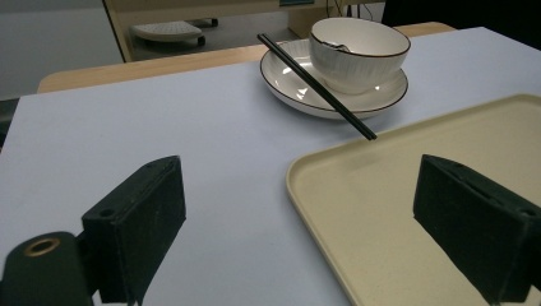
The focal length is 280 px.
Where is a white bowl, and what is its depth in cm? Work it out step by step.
Position in the image: (357, 66)
Edge pixels: (310, 56), (405, 56)
Size in the image = 405 − 310 = 95 px
Actual size ≈ 10.1 cm
Distance from the camera = focal length × actual size / size in the image = 280 × 10.1 / 95 = 29.8 cm
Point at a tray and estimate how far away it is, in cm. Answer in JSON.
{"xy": [352, 181], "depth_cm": 25.2}
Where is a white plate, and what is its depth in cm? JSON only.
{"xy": [374, 96], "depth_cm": 34.0}
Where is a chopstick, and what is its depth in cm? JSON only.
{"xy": [355, 124], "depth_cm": 26.0}
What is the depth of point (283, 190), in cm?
24.5
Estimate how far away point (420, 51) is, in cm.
47.1
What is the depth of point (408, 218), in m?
0.228
